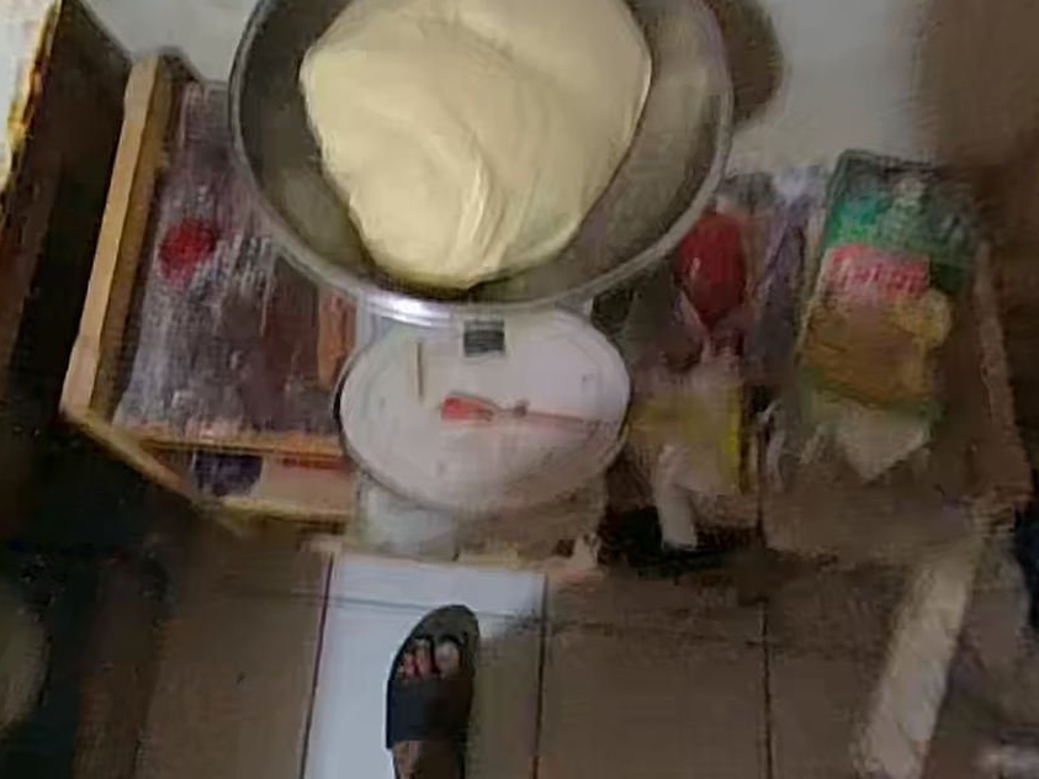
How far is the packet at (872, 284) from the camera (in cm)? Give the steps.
Edges: (913, 161), (868, 405)
True size ≈ 21.1 cm
Apparent size = √((913 - 868)² + (405 - 161)²) = 248 px
Focal length ≈ 980 px
Distance from the camera = focal length × true size / apparent size = 980 × 21.1 / 248 = 83.4 cm
